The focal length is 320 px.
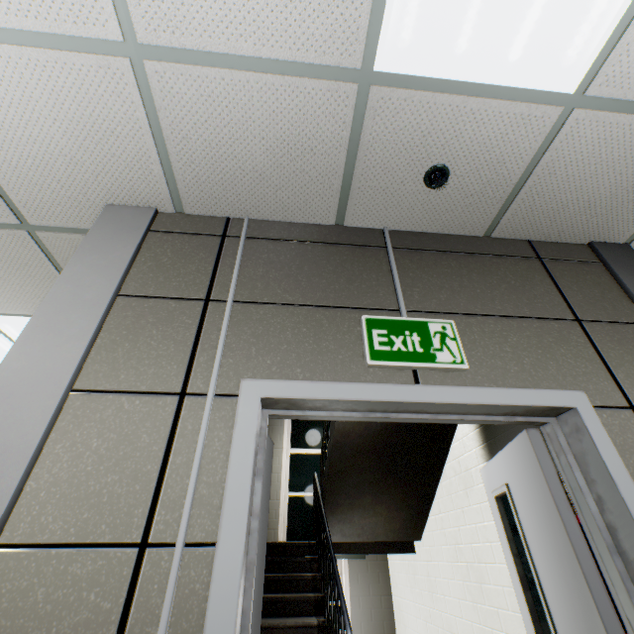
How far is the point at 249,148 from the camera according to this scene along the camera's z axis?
1.66m

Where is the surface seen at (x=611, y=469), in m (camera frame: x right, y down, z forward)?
(1.16, 0.60, 1.25)

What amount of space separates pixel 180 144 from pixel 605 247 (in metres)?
2.74

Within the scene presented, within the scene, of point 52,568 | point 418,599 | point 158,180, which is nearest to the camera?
point 52,568

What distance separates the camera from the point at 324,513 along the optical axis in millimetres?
3904

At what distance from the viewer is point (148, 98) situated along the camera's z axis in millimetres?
1493

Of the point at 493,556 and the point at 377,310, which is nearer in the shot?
the point at 377,310

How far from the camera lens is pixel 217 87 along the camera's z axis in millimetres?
1449

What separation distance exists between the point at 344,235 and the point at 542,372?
1295 millimetres

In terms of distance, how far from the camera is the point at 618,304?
1.86 m

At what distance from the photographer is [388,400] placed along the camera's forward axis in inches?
52.5

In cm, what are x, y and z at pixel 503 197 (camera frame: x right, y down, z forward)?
(112, -72, 191)

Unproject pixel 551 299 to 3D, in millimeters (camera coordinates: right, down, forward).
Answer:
(1355, -100, 1833)

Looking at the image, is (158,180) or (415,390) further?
(158,180)

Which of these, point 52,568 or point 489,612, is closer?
point 52,568

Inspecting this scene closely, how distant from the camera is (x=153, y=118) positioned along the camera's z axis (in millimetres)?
1561

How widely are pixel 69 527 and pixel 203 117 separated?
1.74 m

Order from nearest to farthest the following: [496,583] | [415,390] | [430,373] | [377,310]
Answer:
[415,390], [430,373], [377,310], [496,583]

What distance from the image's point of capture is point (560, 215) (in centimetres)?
201

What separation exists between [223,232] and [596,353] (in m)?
2.14

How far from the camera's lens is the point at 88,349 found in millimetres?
1351

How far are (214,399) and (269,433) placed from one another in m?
6.44

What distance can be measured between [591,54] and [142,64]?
1950 mm
